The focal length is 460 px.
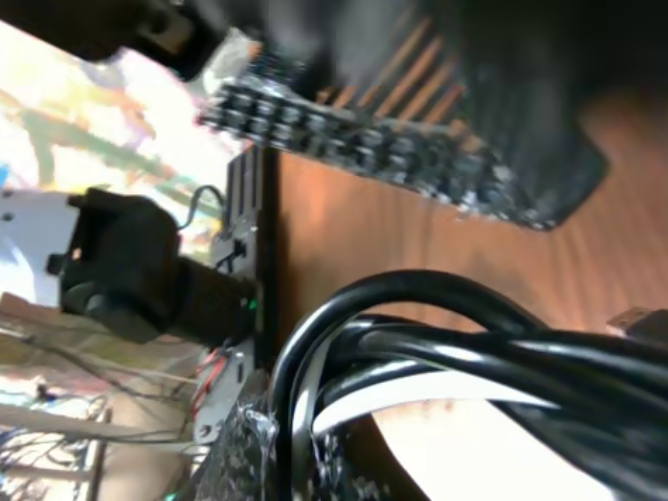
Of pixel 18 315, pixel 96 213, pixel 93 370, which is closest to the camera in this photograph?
pixel 96 213

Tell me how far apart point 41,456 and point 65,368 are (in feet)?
1.17

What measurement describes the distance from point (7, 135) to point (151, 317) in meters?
0.86

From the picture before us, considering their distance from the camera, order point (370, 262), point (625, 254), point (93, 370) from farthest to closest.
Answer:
point (93, 370)
point (370, 262)
point (625, 254)

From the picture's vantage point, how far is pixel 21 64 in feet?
2.55

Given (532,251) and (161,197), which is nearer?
(532,251)

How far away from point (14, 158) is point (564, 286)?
3.608 feet

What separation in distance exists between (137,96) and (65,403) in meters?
1.04

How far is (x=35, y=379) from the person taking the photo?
129.7 cm

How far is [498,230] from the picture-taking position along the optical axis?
0.28 metres

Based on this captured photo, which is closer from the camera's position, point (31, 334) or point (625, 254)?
point (625, 254)

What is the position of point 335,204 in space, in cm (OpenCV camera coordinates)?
(0.0, -3.9, 39.0)

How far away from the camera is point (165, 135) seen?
3.081 ft

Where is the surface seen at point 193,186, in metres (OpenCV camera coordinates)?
(-0.337, -0.153, 1.061)

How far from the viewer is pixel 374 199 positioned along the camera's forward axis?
0.36 meters

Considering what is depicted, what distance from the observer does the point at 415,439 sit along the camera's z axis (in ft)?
0.86

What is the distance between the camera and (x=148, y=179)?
1.03 m

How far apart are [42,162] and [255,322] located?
0.88m

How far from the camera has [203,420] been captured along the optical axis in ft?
1.12

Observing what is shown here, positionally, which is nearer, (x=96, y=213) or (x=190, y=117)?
(x=96, y=213)

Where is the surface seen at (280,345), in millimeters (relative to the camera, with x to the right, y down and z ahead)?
(-43, 75, 360)

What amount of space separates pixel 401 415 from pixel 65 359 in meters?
1.33

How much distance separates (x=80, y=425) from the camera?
1.15 metres
